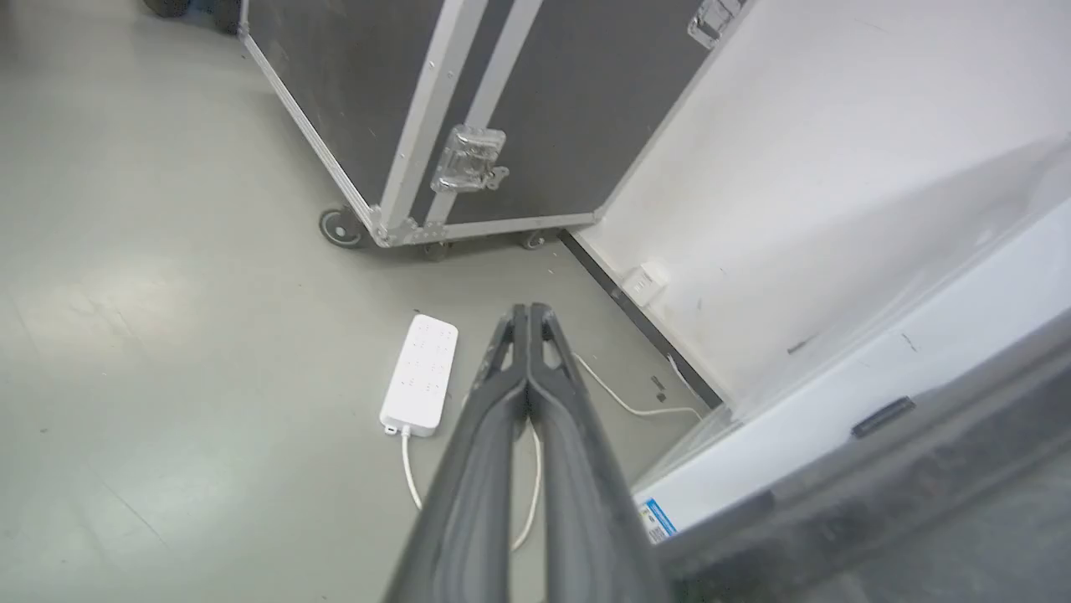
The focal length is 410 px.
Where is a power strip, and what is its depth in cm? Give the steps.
Pixel: (411, 413)
Endpoints: (394, 370), (446, 387)
Apparent size = √((446 − 394)² + (387 − 370)²) = 55 px
Actual size ≈ 9.6 cm
Distance = focal length × actual size ÷ apparent size = 410 × 9.6 ÷ 55 = 71.6 cm
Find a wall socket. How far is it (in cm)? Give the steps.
Pixel: (645, 283)
Endpoints: (630, 298), (660, 267)
Apparent size = √((660 − 630)² + (298 − 267)²) = 43 px
Actual size ≈ 12.5 cm
Distance = focal length × actual size ÷ apparent size = 410 × 12.5 ÷ 43 = 119.2 cm
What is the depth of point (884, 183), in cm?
77.2
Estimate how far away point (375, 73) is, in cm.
63.7
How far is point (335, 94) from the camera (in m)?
0.74
